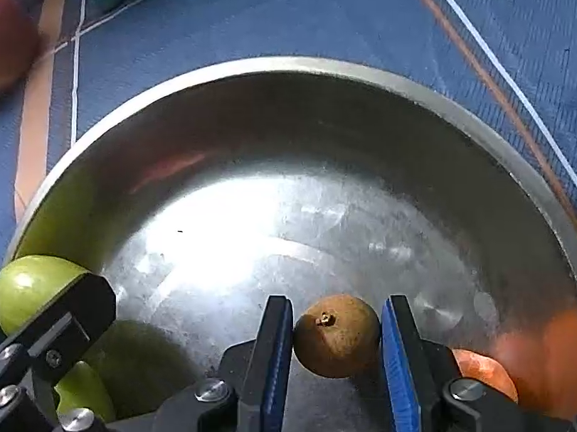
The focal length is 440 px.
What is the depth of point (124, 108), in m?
0.156
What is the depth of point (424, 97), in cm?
13.3
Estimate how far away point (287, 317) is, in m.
0.110
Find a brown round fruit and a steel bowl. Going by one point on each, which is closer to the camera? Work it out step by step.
Brown round fruit: pixel (339, 329), depth: about 11.4 cm
Steel bowl: pixel (299, 178), depth: about 16.5 cm
Compare the depths: 11.4 < 16.5
Closer to the camera: brown round fruit
